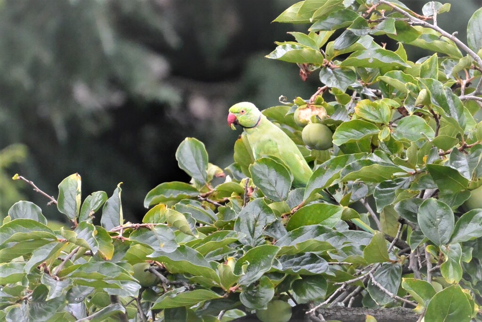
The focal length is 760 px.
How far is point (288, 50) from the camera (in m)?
1.13
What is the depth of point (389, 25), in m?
1.07
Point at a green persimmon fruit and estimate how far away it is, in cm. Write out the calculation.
Location: (308, 114)
Edges: (294, 118), (325, 109)
Span in pixels = √((325 − 294)² + (118 − 109)²) = 32 px
Actual span ≈ 4.9 cm
Distance = focal length × actual span ÷ span in pixels = 760 × 4.9 ÷ 32 = 116.4 cm
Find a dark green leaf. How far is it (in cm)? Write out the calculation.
Location: (374, 59)
Edges: (341, 61), (403, 60)
Span in pixels = √((403 − 341)² + (61 − 60)²) = 62 px
Actual span ≈ 9.1 cm
Distance = focal length × actual span ÷ span in pixels = 760 × 9.1 ÷ 62 = 111.5 cm
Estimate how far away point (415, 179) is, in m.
0.99
